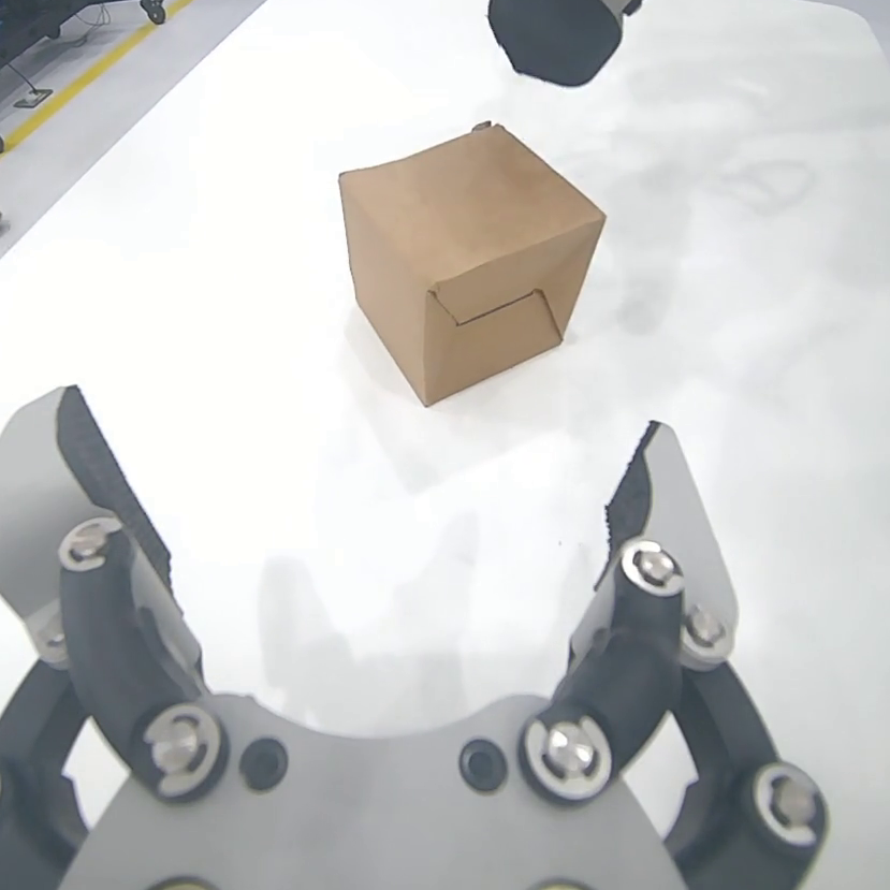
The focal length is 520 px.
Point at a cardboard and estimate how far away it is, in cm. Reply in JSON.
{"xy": [471, 246], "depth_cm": 19.2}
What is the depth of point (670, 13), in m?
0.462
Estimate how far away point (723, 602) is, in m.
0.081
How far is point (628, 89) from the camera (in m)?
0.392
